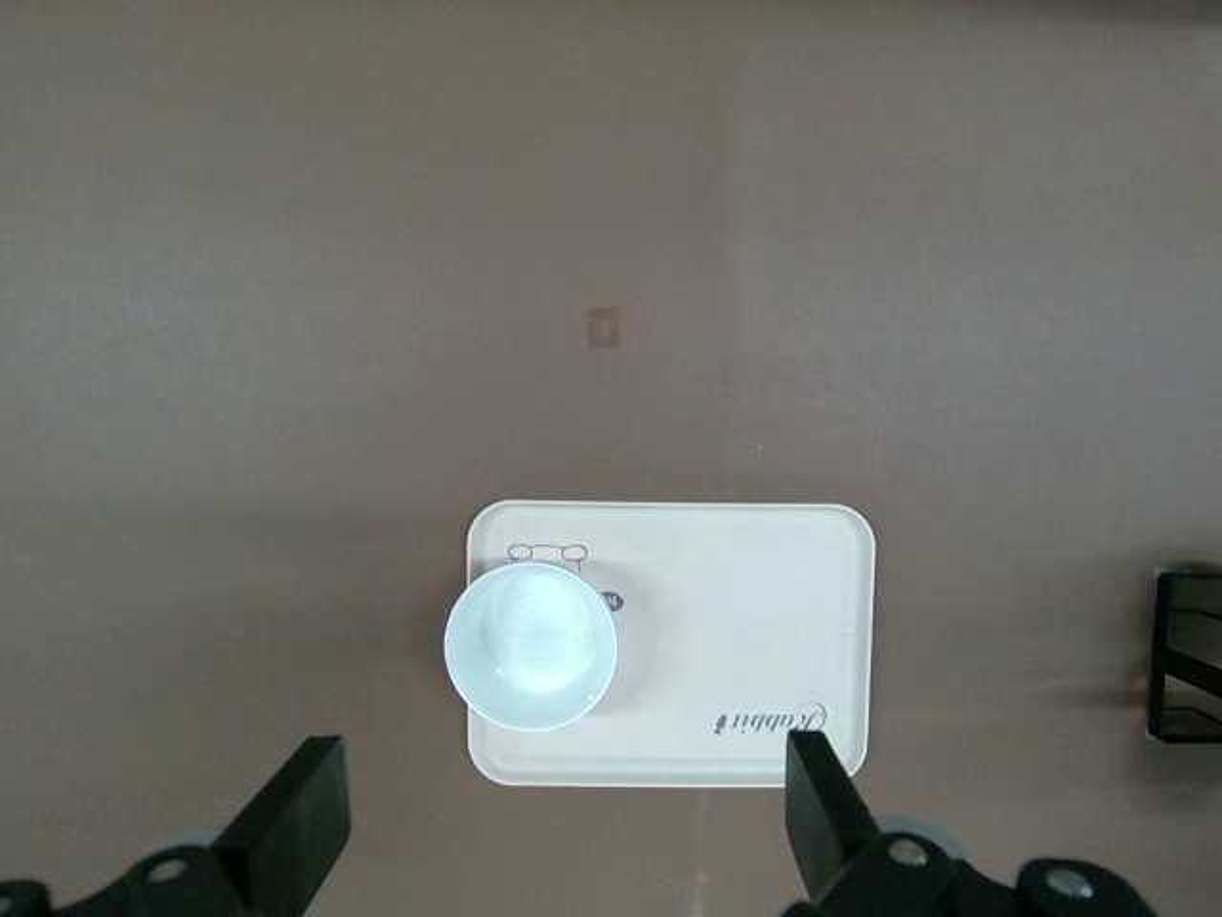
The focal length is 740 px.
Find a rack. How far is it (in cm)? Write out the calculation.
Pixel: (1186, 661)
Opposite edges: (1183, 566), (1183, 744)
Apparent span = 744 − 566 = 178 px
True span ≈ 13.7 cm
Depth = focal length × true span ÷ apparent span = 740 × 13.7 ÷ 178 = 57.0 cm
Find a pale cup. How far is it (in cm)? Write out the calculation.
Pixel: (533, 644)
Opposite edges: (443, 647), (617, 647)
Apparent span = 617 − 443 = 174 px
True span ≈ 12.0 cm
Depth = focal length × true span ÷ apparent span = 740 × 12.0 ÷ 174 = 51.0 cm
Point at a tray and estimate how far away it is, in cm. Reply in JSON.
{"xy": [745, 610], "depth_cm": 56.5}
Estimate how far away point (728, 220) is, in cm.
54.6
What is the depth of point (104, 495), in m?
0.56
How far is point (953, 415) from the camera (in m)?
0.56
